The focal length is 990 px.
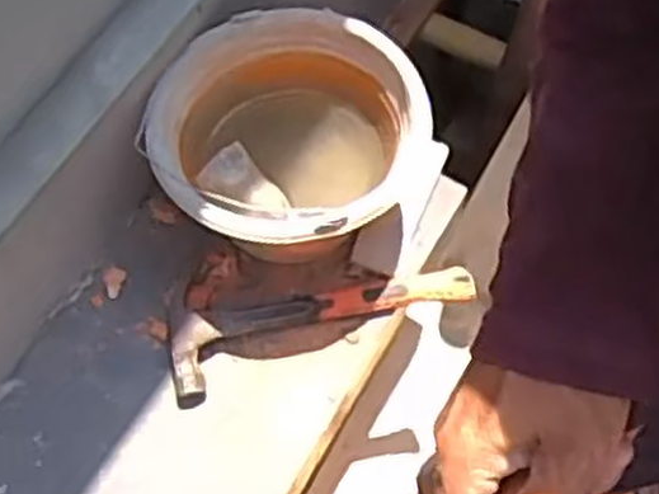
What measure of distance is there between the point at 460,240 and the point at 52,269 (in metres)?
0.59

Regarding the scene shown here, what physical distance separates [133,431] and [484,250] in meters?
0.60

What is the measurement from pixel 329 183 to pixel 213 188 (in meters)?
0.14

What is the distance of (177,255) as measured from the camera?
3.314 ft

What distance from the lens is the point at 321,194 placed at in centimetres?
100.6

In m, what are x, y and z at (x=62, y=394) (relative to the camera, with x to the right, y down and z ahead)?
(-0.253, 0.138, 0.945)

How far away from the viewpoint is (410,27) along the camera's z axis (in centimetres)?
162.8

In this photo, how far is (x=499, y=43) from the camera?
160.0 cm

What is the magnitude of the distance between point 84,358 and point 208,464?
15.7cm

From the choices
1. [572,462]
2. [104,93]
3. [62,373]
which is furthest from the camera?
[62,373]

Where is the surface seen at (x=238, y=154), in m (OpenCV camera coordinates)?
(-0.087, -0.090, 0.936)

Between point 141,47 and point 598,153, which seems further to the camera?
point 141,47

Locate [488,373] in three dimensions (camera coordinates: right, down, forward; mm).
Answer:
(63, 50, 393)

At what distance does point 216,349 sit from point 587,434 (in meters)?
0.62

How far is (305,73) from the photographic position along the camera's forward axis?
0.99 metres

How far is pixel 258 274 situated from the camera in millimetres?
999

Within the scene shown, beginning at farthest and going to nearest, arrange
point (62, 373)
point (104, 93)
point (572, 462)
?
1. point (62, 373)
2. point (104, 93)
3. point (572, 462)

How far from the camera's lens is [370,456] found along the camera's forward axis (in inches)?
47.81

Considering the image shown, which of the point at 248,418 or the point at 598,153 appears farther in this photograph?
the point at 248,418

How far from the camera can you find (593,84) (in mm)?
389

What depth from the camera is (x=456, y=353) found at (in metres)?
1.28

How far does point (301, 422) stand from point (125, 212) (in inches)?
10.96
